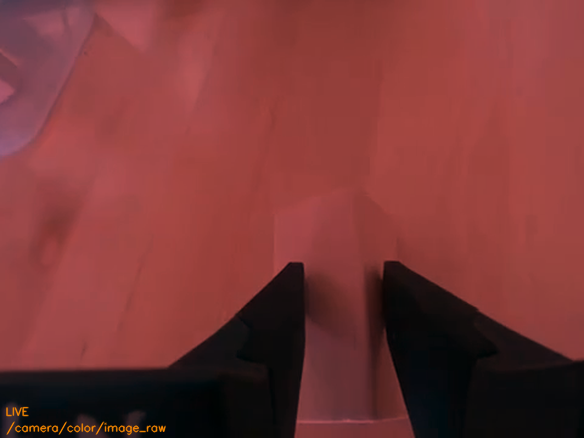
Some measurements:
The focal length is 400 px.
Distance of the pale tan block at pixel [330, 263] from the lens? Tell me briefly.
10.3 centimeters from the camera.

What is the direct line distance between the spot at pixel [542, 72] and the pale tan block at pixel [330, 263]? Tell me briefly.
I get 10.3 centimeters.

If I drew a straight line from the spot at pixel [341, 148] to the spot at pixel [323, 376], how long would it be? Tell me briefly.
Best guess: 8.6 centimeters.

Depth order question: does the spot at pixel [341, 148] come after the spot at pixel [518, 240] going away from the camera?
yep

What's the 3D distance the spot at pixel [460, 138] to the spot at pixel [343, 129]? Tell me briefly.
roughly 4.3 centimeters

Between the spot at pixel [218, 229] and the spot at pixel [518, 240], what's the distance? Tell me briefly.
I'd say 10.5 centimeters.

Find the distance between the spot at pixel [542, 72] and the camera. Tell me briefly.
Depth: 13.2 centimeters.

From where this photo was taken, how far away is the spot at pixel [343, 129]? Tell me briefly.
The spot at pixel [343, 129] sits about 15.3 centimeters away.

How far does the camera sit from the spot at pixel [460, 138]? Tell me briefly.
Roughly 13.4 centimeters.

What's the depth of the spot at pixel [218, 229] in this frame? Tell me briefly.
Roughly 15.6 centimeters from the viewpoint.

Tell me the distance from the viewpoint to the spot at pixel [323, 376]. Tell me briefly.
Close to 9.5 centimeters.

